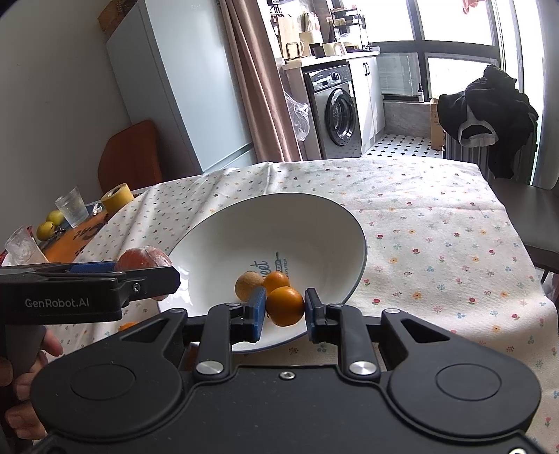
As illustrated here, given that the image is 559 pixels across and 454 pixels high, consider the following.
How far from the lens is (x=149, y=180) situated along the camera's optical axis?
1.020 metres

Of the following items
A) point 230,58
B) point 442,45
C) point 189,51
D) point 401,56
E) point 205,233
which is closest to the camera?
point 205,233

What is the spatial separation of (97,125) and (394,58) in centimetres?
266.8

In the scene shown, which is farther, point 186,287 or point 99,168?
point 99,168

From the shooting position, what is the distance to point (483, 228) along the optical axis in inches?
9.42

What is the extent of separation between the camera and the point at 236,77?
105.7cm

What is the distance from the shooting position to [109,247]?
40.7 centimetres

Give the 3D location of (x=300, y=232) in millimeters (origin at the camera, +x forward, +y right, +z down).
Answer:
(292, 15, 2)

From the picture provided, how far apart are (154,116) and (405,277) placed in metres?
1.203

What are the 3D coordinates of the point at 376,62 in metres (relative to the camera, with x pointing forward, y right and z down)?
(2.172, 0.929, -1.739)

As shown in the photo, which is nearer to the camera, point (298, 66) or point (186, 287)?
point (186, 287)

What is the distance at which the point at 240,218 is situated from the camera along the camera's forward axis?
1.046 ft

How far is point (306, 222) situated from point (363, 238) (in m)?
0.083

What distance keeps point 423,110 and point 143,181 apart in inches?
96.45

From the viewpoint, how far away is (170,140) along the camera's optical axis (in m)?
1.027

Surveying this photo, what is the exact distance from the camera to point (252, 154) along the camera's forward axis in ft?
4.132

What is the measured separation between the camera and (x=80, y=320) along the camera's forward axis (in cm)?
8.0

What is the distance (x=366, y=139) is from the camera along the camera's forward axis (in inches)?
86.34

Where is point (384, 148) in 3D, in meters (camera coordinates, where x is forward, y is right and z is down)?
(2.238, 0.908, -0.761)

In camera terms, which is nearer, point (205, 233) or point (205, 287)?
point (205, 287)

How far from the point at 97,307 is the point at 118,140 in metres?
1.349

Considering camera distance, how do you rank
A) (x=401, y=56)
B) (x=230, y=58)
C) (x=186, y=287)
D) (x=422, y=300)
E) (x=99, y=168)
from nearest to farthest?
(x=422, y=300) < (x=186, y=287) < (x=230, y=58) < (x=99, y=168) < (x=401, y=56)

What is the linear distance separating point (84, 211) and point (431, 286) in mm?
844
